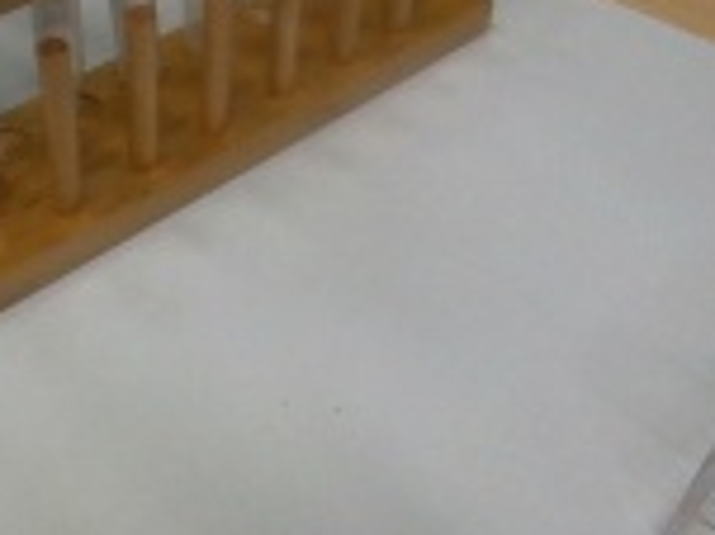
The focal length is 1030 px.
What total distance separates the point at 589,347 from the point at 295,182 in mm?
107

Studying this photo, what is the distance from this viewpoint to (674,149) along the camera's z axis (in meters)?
0.385

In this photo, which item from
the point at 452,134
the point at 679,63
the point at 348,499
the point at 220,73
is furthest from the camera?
the point at 679,63

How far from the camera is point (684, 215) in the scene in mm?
360

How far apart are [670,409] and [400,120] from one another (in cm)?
13.8

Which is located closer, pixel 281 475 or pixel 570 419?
pixel 281 475

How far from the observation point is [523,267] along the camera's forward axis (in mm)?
337

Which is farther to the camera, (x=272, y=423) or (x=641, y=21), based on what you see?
(x=641, y=21)

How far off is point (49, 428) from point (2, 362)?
1.11 inches

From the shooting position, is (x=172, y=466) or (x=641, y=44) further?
(x=641, y=44)

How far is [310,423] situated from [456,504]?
43mm

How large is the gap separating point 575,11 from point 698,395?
19.2cm

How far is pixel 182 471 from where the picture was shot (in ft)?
0.882

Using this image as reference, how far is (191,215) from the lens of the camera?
0.338 m

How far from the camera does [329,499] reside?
0.269m

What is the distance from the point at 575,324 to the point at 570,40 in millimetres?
150

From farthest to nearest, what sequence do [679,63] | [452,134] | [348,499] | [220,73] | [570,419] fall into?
[679,63] → [452,134] → [220,73] → [570,419] → [348,499]

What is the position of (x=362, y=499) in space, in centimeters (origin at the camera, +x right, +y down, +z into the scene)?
(0.0, 5.9, 27.0)

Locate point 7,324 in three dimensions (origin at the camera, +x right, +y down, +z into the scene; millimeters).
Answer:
(-105, 17, 296)

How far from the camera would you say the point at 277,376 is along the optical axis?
295 millimetres

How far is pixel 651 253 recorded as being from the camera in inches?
13.66

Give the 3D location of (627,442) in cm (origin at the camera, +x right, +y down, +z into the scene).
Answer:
(6.8, 4.6, 29.4)

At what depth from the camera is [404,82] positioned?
40.0 centimetres
